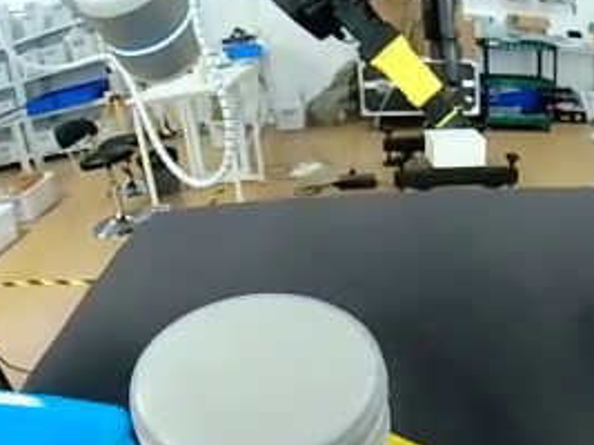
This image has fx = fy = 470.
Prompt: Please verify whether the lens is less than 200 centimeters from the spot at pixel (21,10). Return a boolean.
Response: False

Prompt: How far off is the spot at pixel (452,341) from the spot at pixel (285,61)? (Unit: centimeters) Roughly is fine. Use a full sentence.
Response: The distance of the spot at pixel (285,61) from the spot at pixel (452,341) is about 389 centimeters.

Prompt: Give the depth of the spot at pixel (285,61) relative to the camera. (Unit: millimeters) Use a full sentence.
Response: From where the picture was taken, the spot at pixel (285,61) is about 3931 millimeters away.

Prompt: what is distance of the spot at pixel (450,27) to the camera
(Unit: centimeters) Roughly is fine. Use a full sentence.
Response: The z-distance from the camera to the spot at pixel (450,27) is 216 centimeters.

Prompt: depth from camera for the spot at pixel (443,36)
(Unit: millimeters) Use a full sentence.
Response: The z-distance from the camera to the spot at pixel (443,36) is 2187 millimeters.

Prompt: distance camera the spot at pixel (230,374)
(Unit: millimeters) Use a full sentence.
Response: The distance between the lens and the spot at pixel (230,374) is 74 millimeters.

